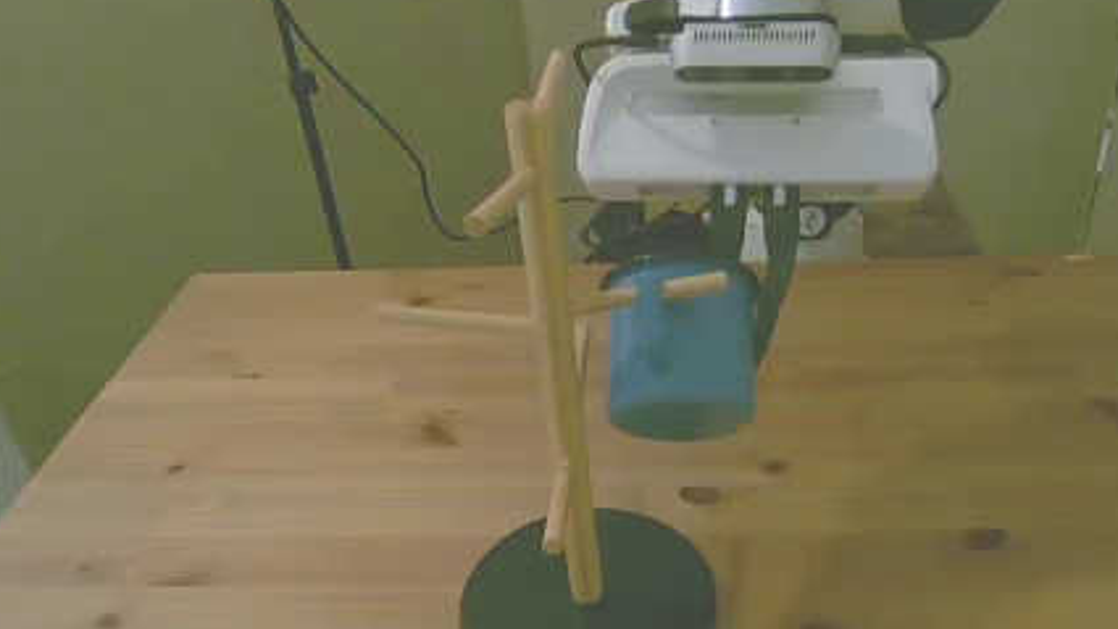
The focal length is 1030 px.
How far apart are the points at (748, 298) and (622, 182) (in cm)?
10.4
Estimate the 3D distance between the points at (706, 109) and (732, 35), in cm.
4.3
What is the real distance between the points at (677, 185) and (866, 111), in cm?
11.4
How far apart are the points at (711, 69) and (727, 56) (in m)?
0.013
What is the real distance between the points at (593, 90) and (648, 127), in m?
0.038
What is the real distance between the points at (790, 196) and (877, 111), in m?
0.066
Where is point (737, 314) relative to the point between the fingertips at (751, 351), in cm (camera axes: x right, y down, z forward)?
-0.8, -2.0, -0.6
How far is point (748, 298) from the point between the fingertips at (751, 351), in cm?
2.9
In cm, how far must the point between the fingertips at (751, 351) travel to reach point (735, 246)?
5.8
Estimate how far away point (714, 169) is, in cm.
57.2
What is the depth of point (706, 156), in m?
0.571
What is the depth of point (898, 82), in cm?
56.9
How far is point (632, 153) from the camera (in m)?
0.576
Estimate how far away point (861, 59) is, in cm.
57.4
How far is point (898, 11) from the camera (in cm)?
64.2
